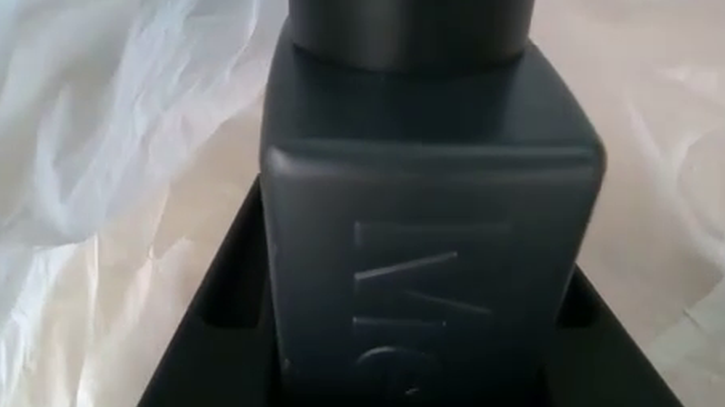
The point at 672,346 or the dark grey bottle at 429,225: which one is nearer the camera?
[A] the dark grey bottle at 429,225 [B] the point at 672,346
[A]
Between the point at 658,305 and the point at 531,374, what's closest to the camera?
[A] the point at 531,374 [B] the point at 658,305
[A]
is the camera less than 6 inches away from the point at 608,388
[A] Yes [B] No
[A]
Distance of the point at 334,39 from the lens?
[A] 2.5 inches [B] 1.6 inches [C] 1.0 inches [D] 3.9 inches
[A]
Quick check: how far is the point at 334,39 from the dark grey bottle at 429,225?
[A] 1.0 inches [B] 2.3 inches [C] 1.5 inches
[A]
